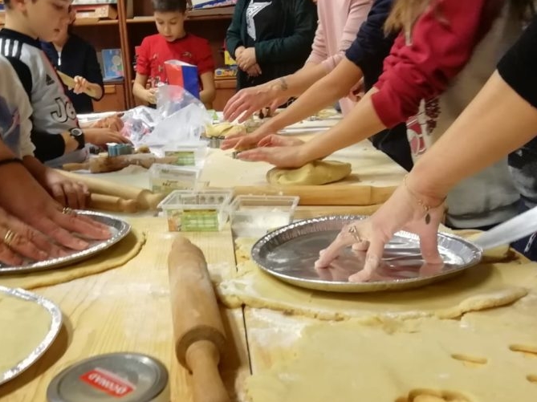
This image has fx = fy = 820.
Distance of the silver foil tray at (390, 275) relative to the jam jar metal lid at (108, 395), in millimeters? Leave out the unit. 458
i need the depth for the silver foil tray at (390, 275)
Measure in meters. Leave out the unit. 0.897
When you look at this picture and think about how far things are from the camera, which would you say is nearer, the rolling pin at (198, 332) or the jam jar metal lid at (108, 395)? jam jar metal lid
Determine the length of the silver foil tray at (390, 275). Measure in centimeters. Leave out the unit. 26.0
